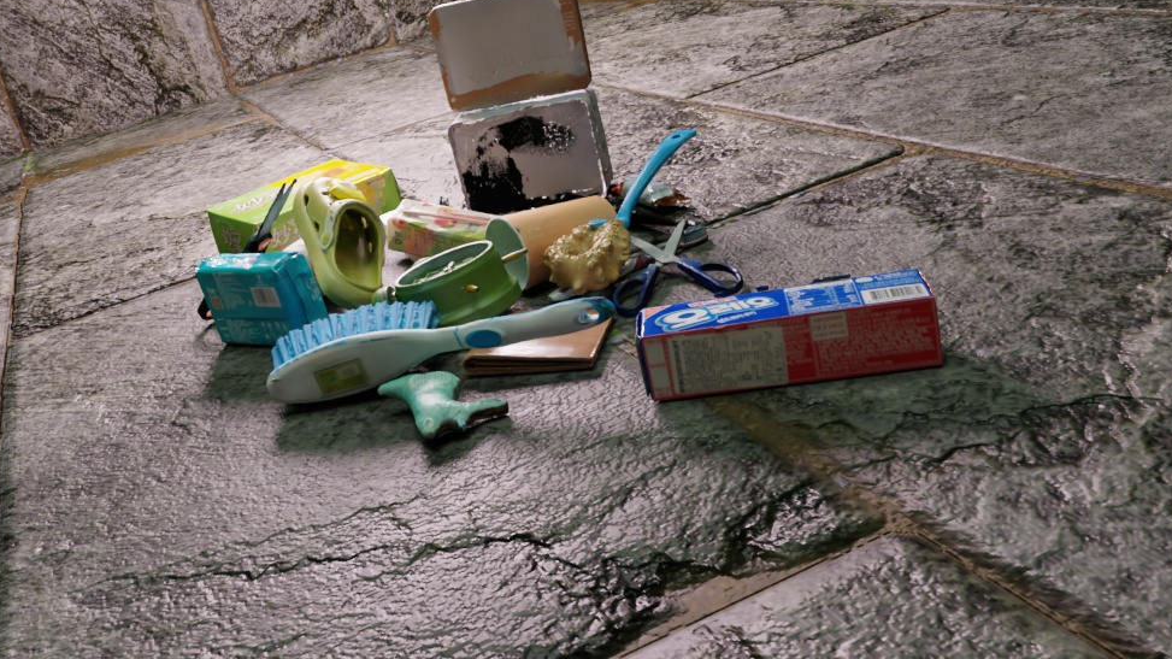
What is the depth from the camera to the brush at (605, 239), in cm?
107.8
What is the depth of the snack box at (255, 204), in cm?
144.2
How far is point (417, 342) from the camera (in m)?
0.899
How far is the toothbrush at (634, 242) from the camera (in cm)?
107.0
